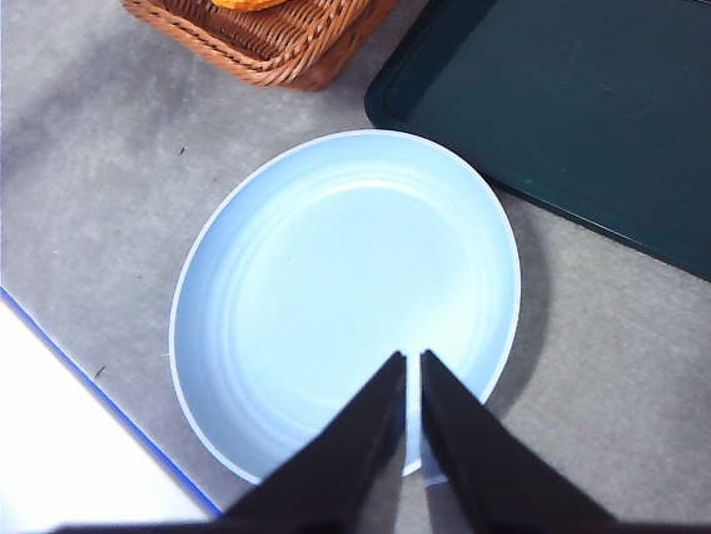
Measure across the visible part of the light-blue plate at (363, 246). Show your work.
Physical size: about 19.0 cm
Opposite edges: (172, 315), (519, 292)
Apparent size = sqrt((519 - 172)^2 + (315 - 292)^2) = 348 px
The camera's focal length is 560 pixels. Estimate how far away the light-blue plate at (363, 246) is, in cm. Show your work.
Depth = focal length * physical size / apparent size = 560 * 19.0 / 348 = 30.6 cm
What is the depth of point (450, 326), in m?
0.30
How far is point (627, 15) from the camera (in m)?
0.34
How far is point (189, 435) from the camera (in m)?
0.32
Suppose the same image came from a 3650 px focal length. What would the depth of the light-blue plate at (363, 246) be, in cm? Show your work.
Depth = focal length * physical size / apparent size = 3650 * 19.0 / 348 = 199.3 cm
